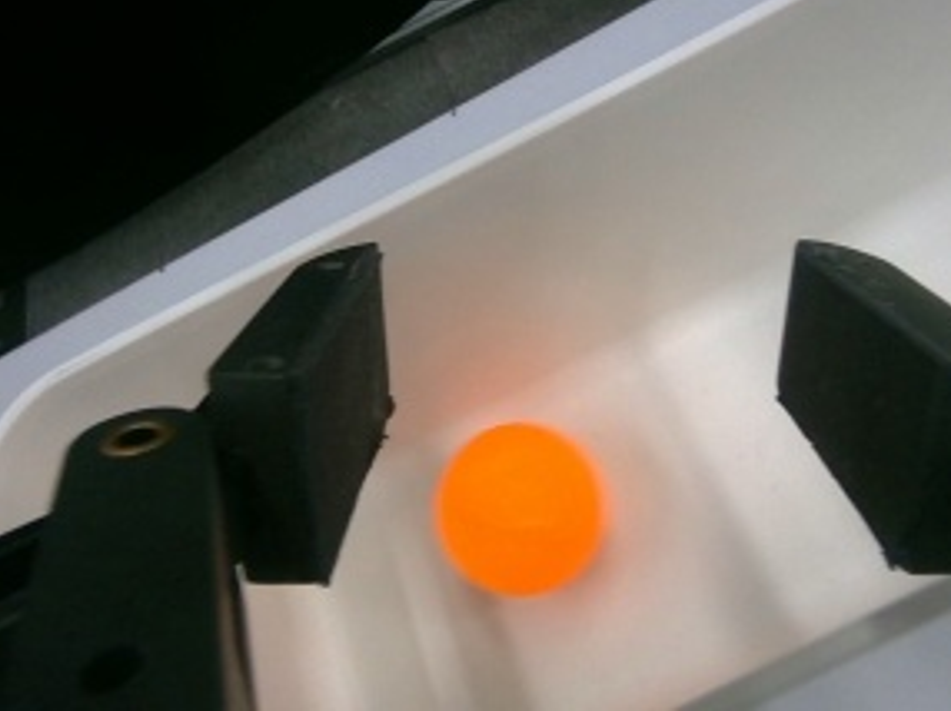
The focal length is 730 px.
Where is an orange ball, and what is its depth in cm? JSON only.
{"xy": [523, 506], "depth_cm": 18.0}
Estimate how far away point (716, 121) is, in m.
0.15
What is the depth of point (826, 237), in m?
0.20
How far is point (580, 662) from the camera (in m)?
0.18
